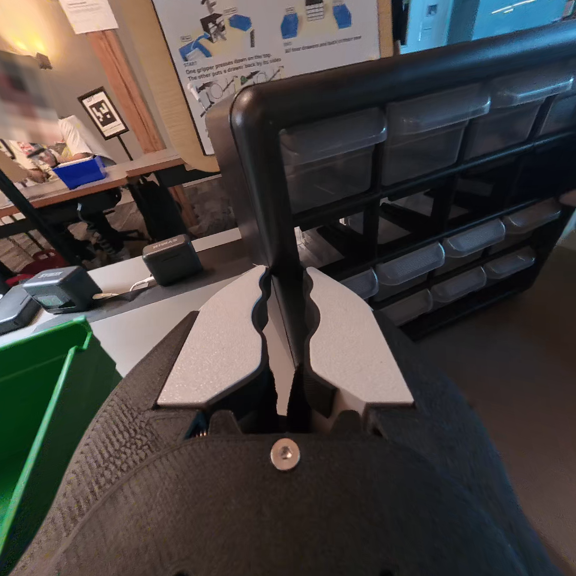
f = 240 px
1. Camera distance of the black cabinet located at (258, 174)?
10.4 centimetres
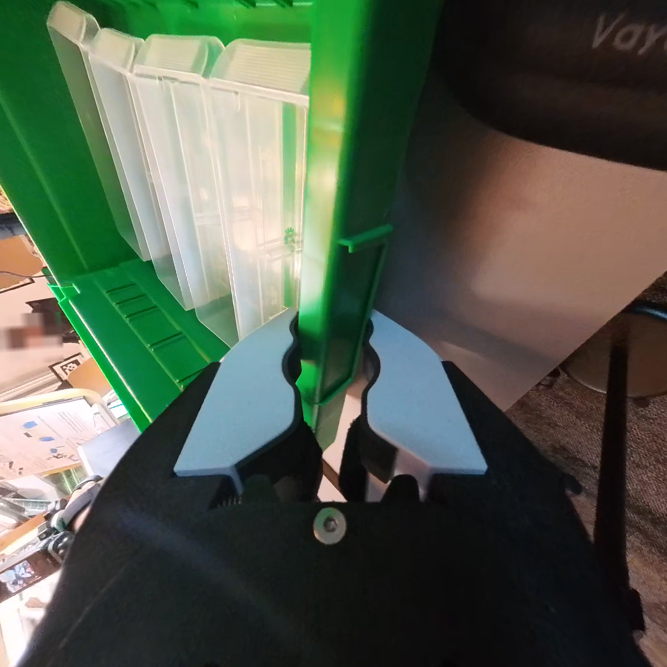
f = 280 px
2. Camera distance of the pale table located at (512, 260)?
9.2 centimetres
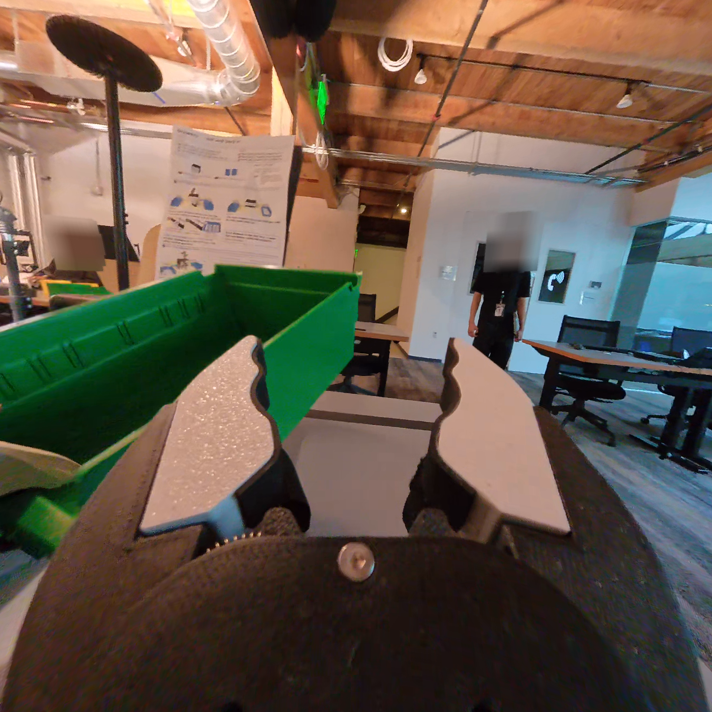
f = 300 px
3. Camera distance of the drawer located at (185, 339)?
35.9 centimetres
